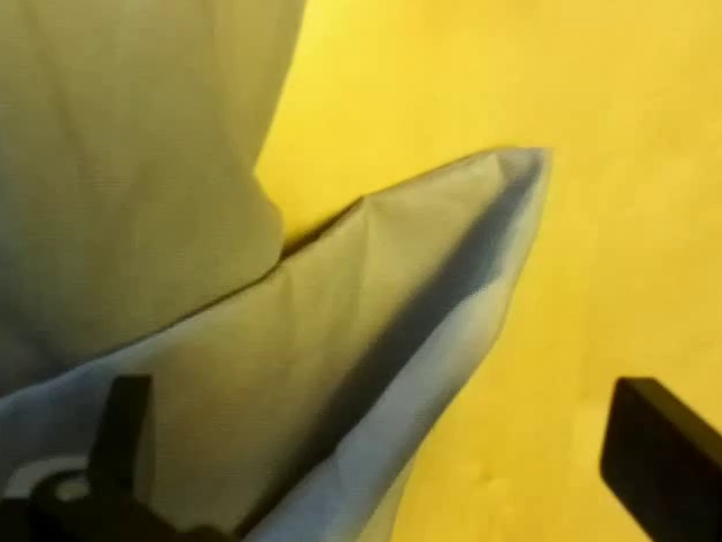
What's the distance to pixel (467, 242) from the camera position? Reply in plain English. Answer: Somewhere near 224 mm.
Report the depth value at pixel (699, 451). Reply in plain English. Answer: Approximately 139 mm.
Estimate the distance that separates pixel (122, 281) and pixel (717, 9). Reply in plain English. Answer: approx 181 mm
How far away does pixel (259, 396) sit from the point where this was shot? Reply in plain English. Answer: The depth is 197 mm.
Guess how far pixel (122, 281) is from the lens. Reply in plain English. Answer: It's about 174 mm away.
